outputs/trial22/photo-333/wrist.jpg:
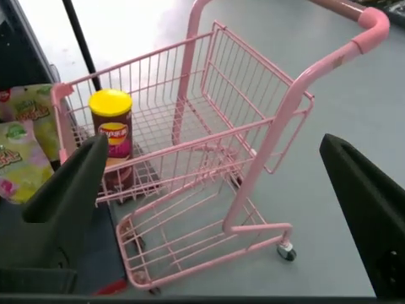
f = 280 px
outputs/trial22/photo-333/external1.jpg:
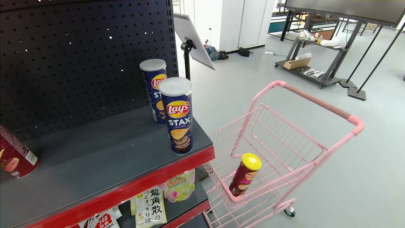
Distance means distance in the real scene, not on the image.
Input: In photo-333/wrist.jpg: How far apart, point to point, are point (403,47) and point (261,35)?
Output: 1.06 m
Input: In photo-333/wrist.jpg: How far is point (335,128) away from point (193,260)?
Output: 1.10 m
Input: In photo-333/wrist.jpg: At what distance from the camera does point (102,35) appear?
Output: 2.30 m
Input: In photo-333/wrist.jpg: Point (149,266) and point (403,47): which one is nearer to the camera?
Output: point (149,266)
